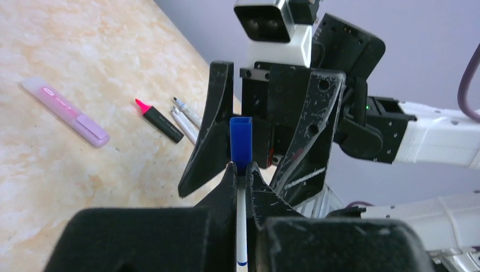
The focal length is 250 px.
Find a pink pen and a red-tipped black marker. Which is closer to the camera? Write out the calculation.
Pink pen: pixel (35, 85), depth ≈ 31.0 cm
Red-tipped black marker: pixel (150, 113), depth ≈ 40.2 cm
Depths: 31.0 < 40.2
Answer: pink pen
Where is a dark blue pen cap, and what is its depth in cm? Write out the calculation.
Pixel: (240, 123)
Edge pixels: (230, 146), (252, 146)
Apparent size = 252 − 230 = 22 px
Actual size ≈ 1.2 cm
Depth = focal length × actual size ÷ apparent size = 250 × 1.2 ÷ 22 = 13.6 cm
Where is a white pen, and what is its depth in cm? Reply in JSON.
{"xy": [185, 109], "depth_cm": 47.6}
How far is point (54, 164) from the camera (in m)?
0.279
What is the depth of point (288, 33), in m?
0.189
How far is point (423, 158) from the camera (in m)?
0.265
